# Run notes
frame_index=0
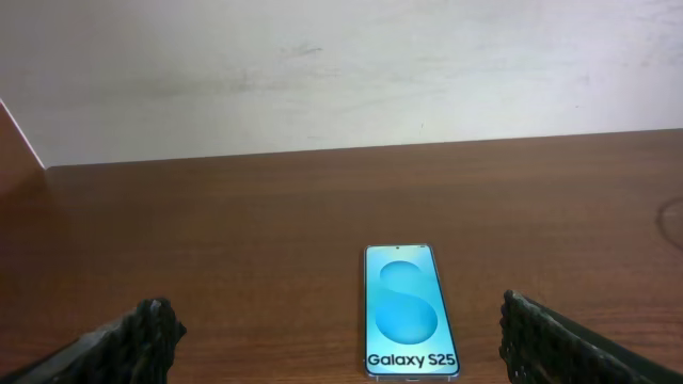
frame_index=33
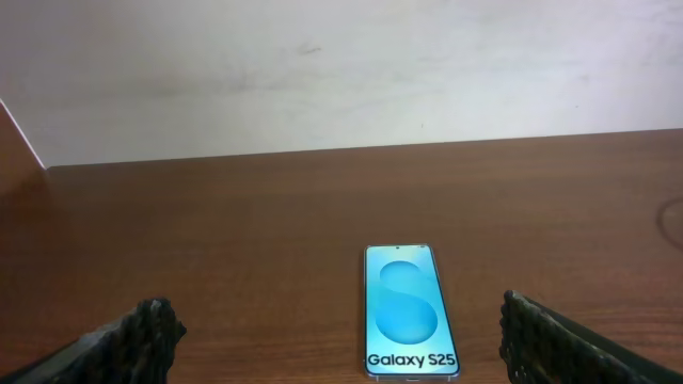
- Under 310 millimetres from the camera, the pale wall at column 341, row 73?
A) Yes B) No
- B)
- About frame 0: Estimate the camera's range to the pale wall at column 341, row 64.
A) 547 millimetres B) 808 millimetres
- A)
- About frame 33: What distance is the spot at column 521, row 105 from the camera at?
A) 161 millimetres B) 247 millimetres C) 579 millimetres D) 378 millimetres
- C)
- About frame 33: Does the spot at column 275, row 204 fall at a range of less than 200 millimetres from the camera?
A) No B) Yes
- A)
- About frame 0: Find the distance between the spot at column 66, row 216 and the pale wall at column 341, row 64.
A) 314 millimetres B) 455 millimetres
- B)
